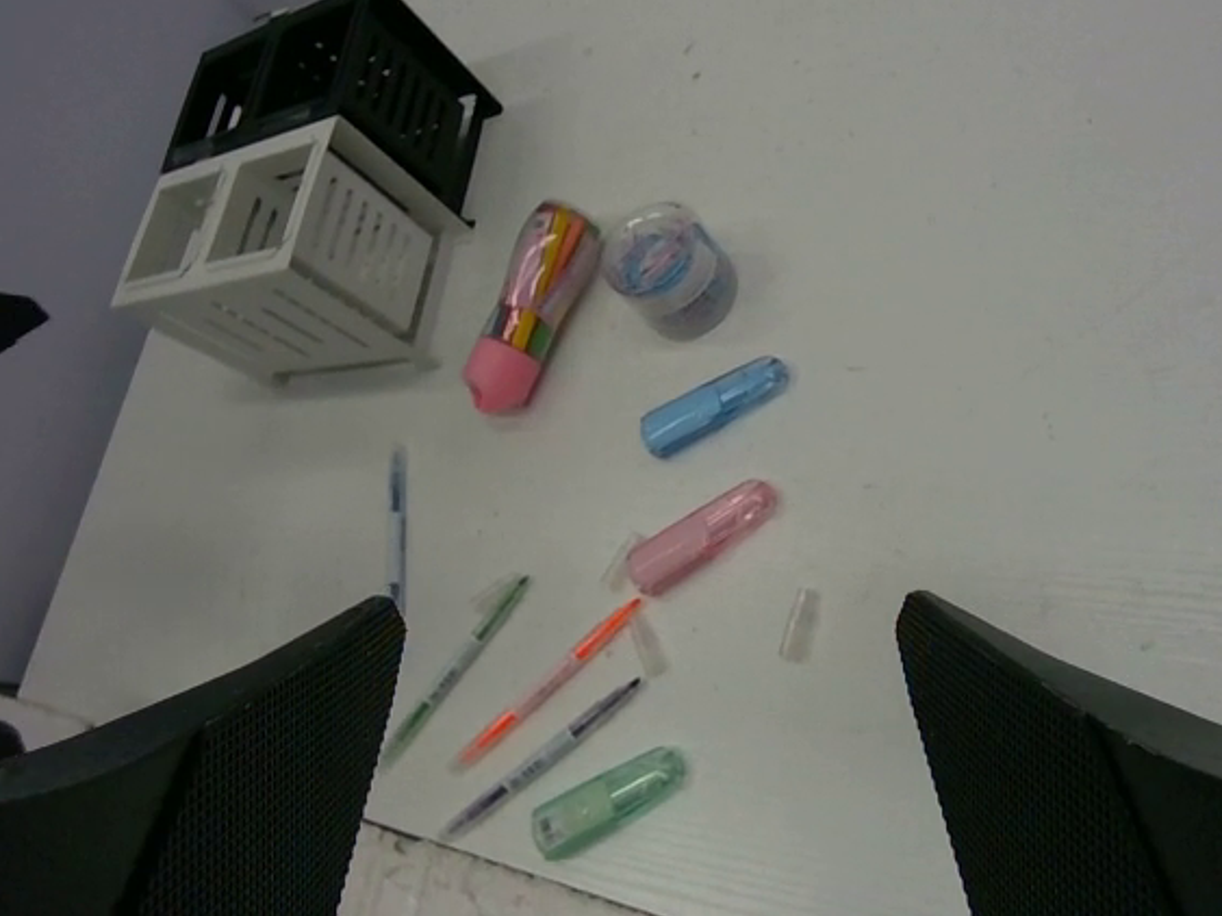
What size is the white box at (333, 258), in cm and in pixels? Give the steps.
True span ≈ 20.9 cm
Edge pixels: (152, 198), (434, 292)
Apparent span = √((434 - 152)² + (292 - 198)²) = 297 px
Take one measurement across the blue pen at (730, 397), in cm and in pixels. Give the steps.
True span ≈ 8.5 cm
Edge pixels: (643, 441), (787, 369)
Apparent span = √((787 - 643)² + (441 - 369)²) = 161 px
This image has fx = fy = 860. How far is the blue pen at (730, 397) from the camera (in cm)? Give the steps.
Distance = focal length × true span / apparent span = 860 × 8.5 / 161 = 45.4 cm
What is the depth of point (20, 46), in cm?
75.5
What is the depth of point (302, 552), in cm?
59.3
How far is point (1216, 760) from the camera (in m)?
0.07
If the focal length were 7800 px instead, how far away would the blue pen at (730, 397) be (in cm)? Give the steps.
Distance = focal length × true span / apparent span = 7800 × 8.5 / 161 = 411.8 cm
